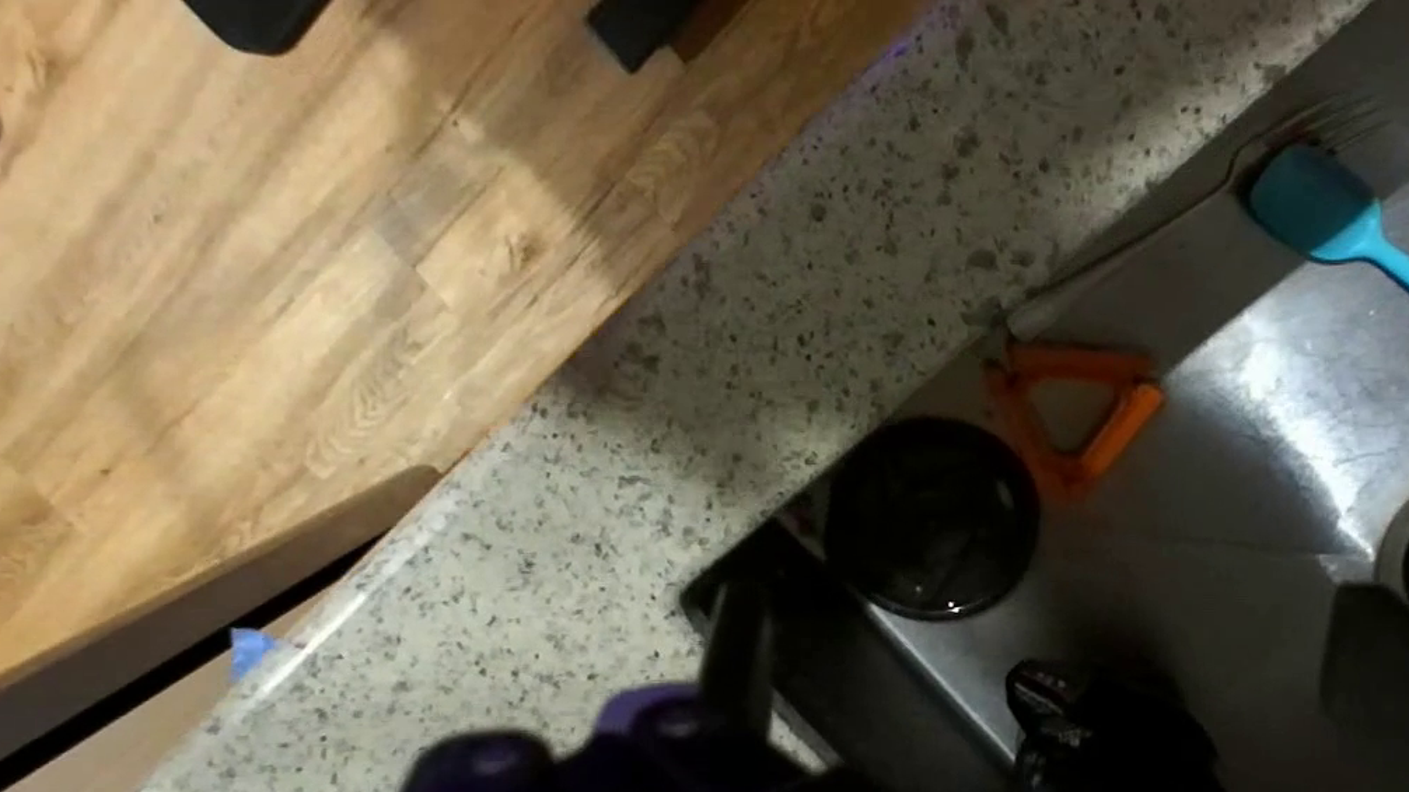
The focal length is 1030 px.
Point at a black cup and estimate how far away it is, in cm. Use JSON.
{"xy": [1126, 764], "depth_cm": 42.4}
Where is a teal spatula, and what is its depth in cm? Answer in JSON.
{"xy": [1405, 273], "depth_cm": 47.4}
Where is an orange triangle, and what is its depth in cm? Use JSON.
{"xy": [1076, 407], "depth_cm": 51.1}
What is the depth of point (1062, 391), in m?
0.511
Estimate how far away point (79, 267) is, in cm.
136.5
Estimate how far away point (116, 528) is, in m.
1.458
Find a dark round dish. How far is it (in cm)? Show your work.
Location: (934, 517)
Endpoints: (828, 498), (1038, 538)
Size in pixels = √((1038 − 828)² + (538 − 498)²) = 214 px
Real size ≈ 11.0 cm
Distance from the camera = focal length × real size ÷ size in pixels = 1030 × 11.0 ÷ 214 = 52.9 cm
